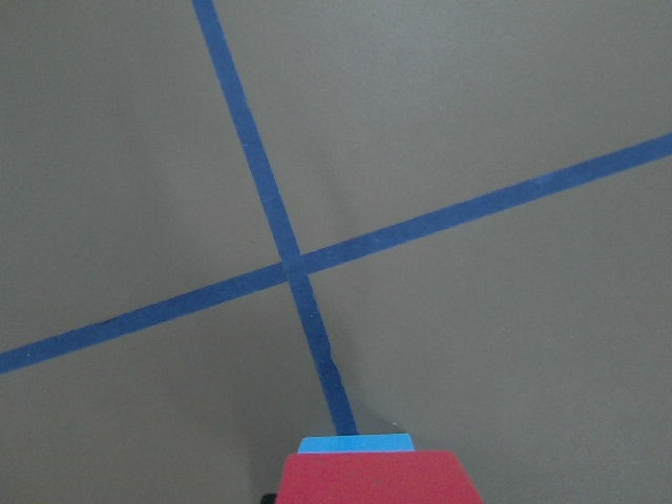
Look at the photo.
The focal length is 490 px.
Does the spot at pixel (26, 16) fall at a range of less than 40 centimeters from the camera?
A. Yes
B. No
A
distance from camera to the spot at pixel (565, 143)?
A. 33.0 centimeters
B. 23.3 centimeters
B
How far does the spot at pixel (617, 332) lie from the point of view of this shot?
A. 39.8 centimeters
B. 22.6 centimeters
B
Tell me if the spot at pixel (92, 368) is beyond 10 centimeters from the camera.
A. No
B. Yes
B
How far into the scene is the spot at pixel (337, 438), counting from the camera?
A. 14.1 centimeters
B. 22.6 centimeters
B
Estimate depth: the spot at pixel (248, 455).
A. 11.8 centimeters
B. 6.0 centimeters
C. 3.1 centimeters
D. 23.1 centimeters
D
For this image, determine the depth of the spot at pixel (354, 132).
A. 51.4 centimeters
B. 5.1 centimeters
C. 11.0 centimeters
D. 23.8 centimeters
D
